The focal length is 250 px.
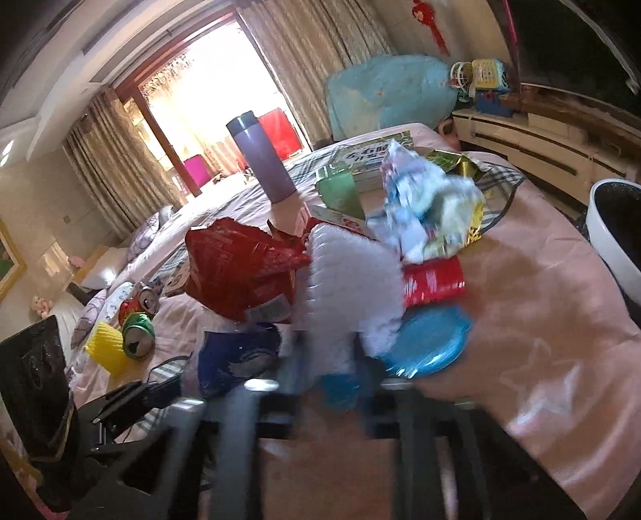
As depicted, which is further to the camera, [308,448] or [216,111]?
[216,111]

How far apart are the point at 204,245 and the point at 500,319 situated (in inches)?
7.13

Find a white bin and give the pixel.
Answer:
[617,239]

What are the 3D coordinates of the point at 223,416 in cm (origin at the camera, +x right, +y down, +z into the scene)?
(-3.1, 4.4, 6.3)

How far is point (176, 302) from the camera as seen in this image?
313 millimetres

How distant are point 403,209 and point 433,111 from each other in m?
1.469

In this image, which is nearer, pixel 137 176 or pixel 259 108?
pixel 137 176

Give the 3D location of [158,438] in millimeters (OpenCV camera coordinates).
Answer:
(-51, 50, 50)

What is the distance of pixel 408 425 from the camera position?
5.8cm

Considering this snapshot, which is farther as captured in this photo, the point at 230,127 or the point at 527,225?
the point at 230,127

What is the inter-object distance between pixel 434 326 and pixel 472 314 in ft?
0.096

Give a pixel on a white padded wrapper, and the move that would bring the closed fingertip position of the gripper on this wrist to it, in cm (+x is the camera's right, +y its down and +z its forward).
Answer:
(353, 288), offset (1.2, -3.0, -1.2)

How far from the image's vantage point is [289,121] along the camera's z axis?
2.712 m

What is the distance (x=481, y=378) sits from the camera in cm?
10.3

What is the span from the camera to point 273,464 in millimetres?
112

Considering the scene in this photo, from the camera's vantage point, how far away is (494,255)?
151 mm

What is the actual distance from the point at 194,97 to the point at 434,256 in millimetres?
3432

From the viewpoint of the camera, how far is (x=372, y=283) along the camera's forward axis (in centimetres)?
12.1

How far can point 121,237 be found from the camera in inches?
82.21
